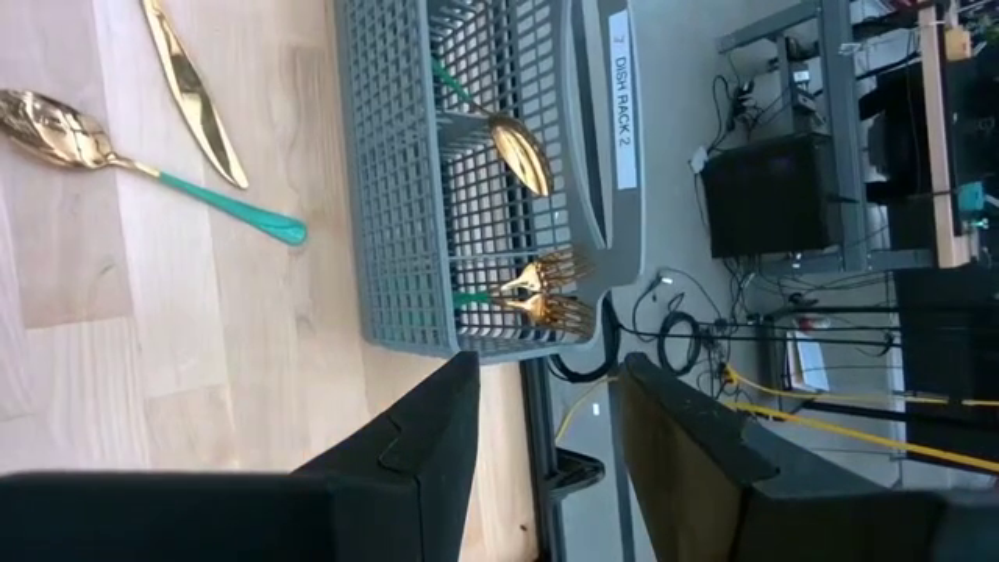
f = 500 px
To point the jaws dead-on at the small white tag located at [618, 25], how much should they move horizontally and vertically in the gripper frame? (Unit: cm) right 5.6 cm, then up 9.4 cm
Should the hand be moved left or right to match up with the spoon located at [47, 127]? left
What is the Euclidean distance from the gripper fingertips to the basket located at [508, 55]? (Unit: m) 0.307 m
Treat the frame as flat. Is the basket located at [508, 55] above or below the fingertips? above
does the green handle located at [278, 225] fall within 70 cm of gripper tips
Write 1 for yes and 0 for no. 1
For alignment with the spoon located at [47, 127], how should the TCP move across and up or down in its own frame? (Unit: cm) left 25.5 cm, then up 4.1 cm
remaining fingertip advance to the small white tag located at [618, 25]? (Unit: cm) 22.5 cm
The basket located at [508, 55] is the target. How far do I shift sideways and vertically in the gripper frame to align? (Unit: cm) left 0.7 cm, then up 8.3 cm
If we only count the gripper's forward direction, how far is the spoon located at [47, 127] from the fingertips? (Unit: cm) 18.3 cm
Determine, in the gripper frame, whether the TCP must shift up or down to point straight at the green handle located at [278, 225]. down
